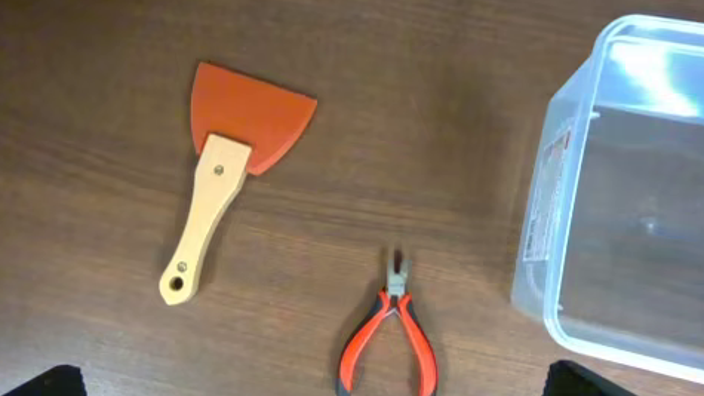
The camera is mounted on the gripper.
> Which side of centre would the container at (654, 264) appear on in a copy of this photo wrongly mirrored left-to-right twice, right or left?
Right.
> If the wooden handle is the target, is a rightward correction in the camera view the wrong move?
Yes.
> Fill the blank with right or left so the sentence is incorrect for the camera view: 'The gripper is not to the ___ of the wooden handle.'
Right.
